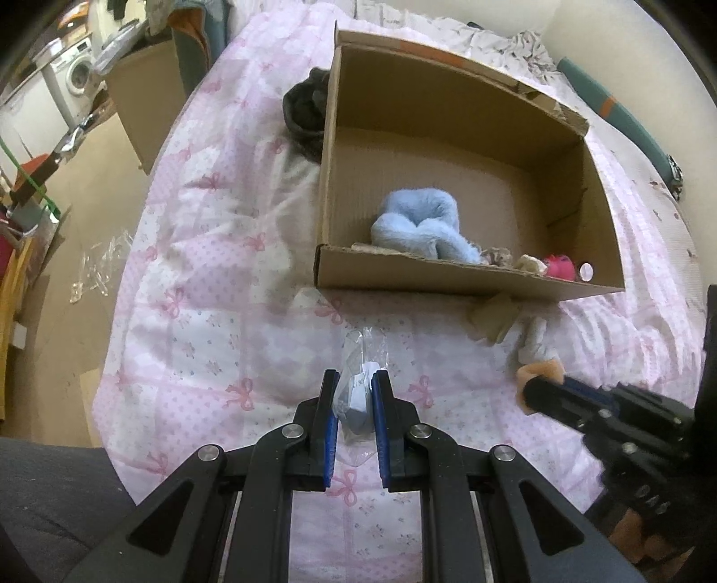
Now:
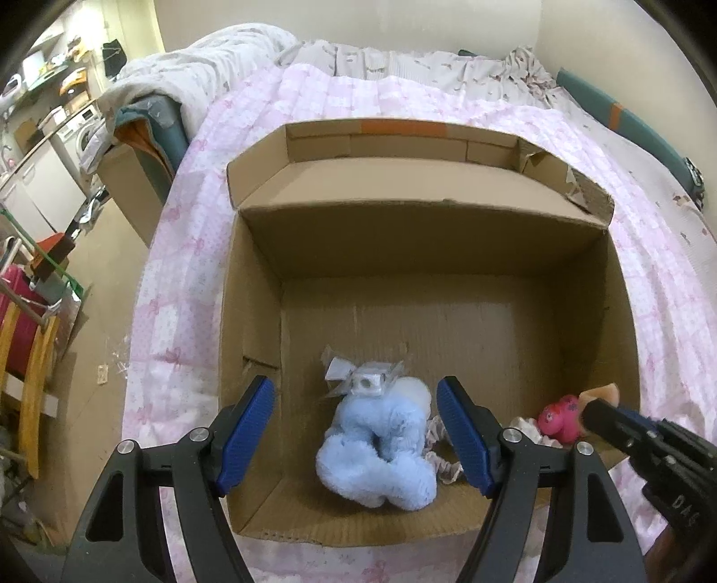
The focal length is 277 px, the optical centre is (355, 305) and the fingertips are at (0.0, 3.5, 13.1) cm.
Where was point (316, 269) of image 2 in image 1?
[365, 118]
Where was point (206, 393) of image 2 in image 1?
[240, 211]
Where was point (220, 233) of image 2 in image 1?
[260, 102]
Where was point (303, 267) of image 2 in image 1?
[356, 113]
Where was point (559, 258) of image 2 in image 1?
[545, 154]
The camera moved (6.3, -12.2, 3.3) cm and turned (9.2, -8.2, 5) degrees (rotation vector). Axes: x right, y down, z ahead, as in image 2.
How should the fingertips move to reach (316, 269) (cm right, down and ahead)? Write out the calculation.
Same point in image 1: (365, 118)
Lens distortion: too large to triangulate
Depth ≈ 22.3 cm
Right of the camera = (x - centre x) · depth / focal length = (316 - 355) · 22.3 / 277 = -3.1 cm
Down from the camera = (y - centre y) · depth / focal length = (269 - 305) · 22.3 / 277 = -2.9 cm
From the fingertips = (right, down, depth) - fingertips = (-3.1, -2.9, 22.3) - (0.0, 3.5, 13.1) = (-3.1, -6.4, 9.2) cm
Is that point where the fingertips would close? no
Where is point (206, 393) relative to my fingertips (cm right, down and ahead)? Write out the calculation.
Same point in image 1: (240, 211)
Lens distortion: too large to triangulate
Depth ≈ 22.1 cm
Right of the camera ≈ -13.9 cm
Down from the camera ≈ 8.1 cm
From the fingertips = (right, down, depth) - fingertips = (-13.9, 8.1, 22.1) - (0.0, 3.5, 13.1) = (-13.9, 4.6, 9.0) cm
Is that point where the fingertips would close? no
